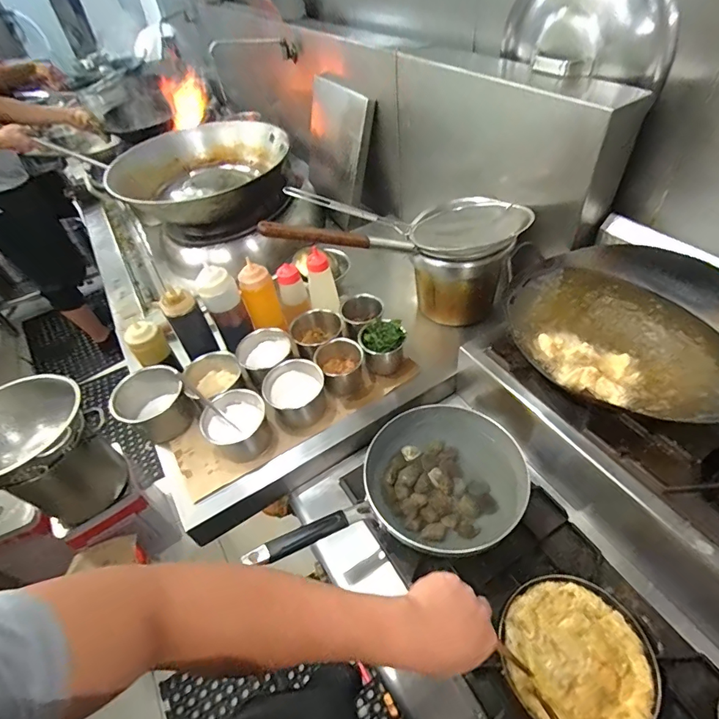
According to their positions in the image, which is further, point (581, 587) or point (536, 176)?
point (536, 176)

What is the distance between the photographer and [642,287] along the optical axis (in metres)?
0.80

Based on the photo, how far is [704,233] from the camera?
29.75 inches

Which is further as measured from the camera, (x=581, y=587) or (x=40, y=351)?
(x=40, y=351)

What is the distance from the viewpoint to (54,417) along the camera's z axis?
1.14 m

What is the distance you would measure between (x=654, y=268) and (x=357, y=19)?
4.138 ft

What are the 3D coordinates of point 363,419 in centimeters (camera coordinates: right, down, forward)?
(0.8, 12.0, 86.7)

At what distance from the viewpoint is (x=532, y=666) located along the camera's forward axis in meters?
0.60

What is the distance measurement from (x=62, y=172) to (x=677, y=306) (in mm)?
1985

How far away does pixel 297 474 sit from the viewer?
0.82 m

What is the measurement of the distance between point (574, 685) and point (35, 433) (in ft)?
4.25

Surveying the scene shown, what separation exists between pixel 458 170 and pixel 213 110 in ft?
4.42

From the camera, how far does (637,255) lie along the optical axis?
0.80 metres

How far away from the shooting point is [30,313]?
2.09 metres

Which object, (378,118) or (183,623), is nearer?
(183,623)

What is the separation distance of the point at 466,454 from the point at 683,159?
2.155 ft

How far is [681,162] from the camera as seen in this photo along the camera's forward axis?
30.38 inches

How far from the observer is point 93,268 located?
219.6 centimetres

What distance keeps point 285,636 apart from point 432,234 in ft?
2.52

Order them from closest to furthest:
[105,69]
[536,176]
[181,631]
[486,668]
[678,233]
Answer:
[181,631]
[486,668]
[678,233]
[536,176]
[105,69]

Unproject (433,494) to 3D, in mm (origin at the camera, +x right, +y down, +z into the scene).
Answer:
(130, 236, 752)

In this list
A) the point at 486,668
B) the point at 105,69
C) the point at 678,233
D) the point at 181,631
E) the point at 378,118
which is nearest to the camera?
the point at 181,631

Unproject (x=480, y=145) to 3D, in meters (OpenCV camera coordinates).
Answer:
(0.403, -0.710, 1.425)
